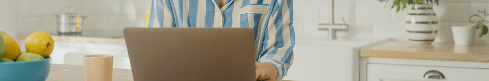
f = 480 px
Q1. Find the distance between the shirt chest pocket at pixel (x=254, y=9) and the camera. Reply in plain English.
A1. The range from the camera to the shirt chest pocket at pixel (x=254, y=9) is 1806 mm.

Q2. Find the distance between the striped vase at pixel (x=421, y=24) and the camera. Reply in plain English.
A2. The range from the camera to the striped vase at pixel (x=421, y=24) is 2422 mm.

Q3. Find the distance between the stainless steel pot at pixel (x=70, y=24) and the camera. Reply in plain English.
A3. The range from the camera to the stainless steel pot at pixel (x=70, y=24) is 3020 mm.

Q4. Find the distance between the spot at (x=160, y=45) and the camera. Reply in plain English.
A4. The range from the camera to the spot at (x=160, y=45) is 1257 mm.

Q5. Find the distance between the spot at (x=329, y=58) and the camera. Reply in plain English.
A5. The range from the camera to the spot at (x=329, y=58) is 2293 mm.

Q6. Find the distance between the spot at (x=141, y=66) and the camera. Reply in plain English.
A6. The range from the camera to the spot at (x=141, y=66) is 1298 mm.

